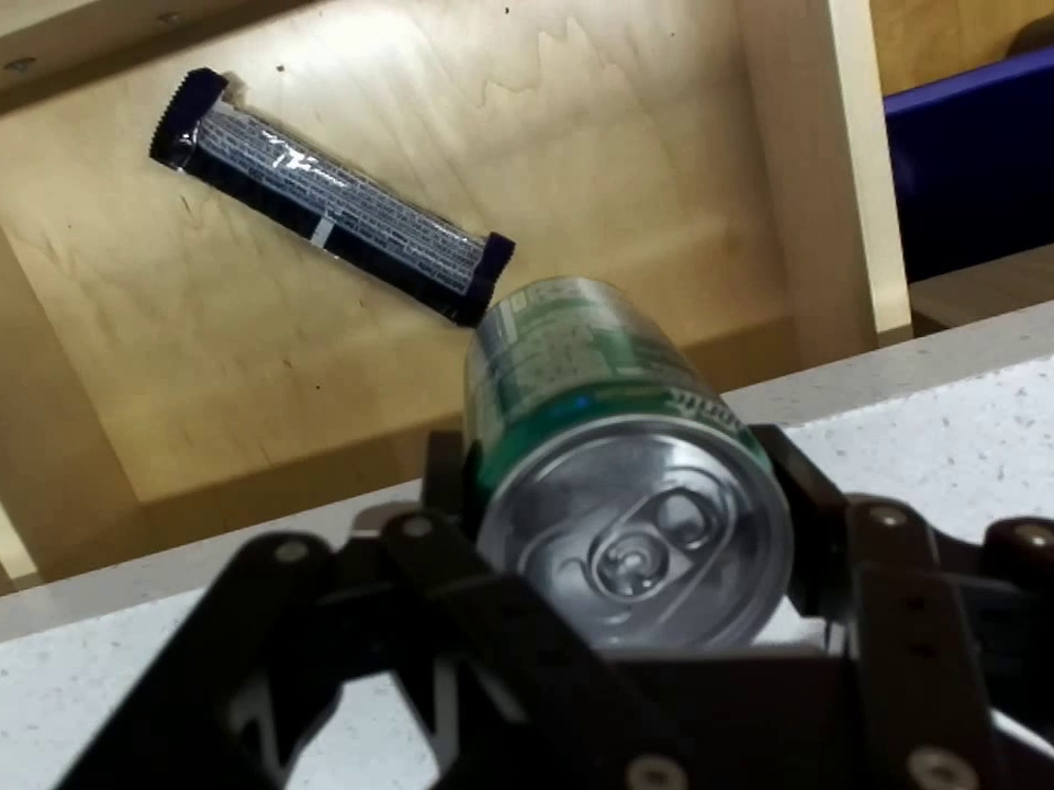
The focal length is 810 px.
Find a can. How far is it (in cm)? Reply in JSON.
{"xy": [635, 548], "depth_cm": 14.0}
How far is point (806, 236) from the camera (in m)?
0.33
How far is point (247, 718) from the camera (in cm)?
8.9
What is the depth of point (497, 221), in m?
0.36
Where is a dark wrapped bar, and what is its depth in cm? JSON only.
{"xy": [339, 203], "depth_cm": 34.1}
